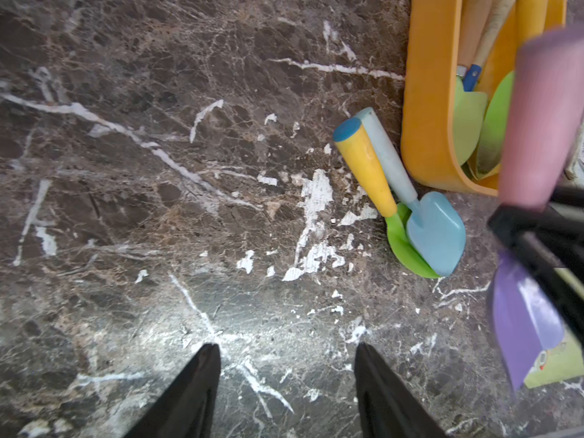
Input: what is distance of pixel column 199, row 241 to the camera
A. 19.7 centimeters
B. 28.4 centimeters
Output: A. 19.7 centimeters
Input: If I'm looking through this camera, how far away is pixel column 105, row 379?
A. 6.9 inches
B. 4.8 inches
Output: A. 6.9 inches
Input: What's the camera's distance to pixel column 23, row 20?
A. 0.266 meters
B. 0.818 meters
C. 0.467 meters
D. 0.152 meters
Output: D. 0.152 meters
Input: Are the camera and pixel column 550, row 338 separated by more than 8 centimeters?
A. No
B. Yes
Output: B. Yes
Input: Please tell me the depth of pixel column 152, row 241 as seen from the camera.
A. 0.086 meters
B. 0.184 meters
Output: B. 0.184 meters
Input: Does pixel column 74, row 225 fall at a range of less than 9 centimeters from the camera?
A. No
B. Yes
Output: A. No
